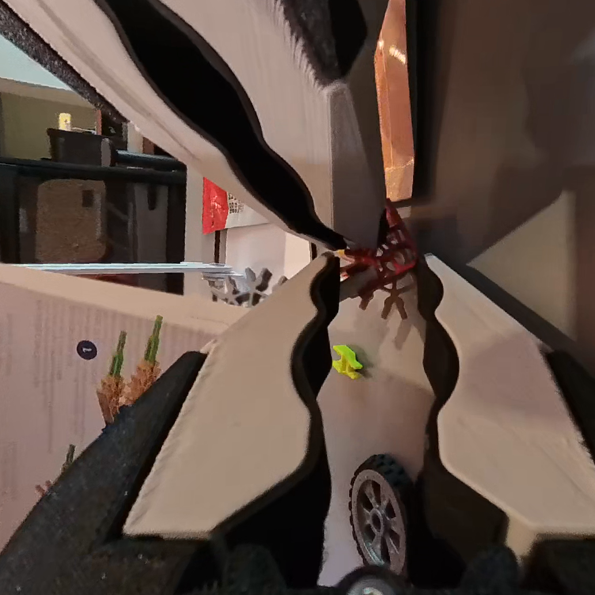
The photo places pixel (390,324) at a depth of 17.1 centimetres.
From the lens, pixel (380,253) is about 14.2 centimetres away.
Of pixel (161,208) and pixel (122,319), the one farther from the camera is pixel (161,208).
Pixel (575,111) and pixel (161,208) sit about 137.4 centimetres from each other.
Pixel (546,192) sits 10.4 centimetres from the camera.
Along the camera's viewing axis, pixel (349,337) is 20.1 centimetres out.
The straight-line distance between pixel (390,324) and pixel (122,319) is 9.3 centimetres.
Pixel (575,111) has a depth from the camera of 9.7 centimetres.
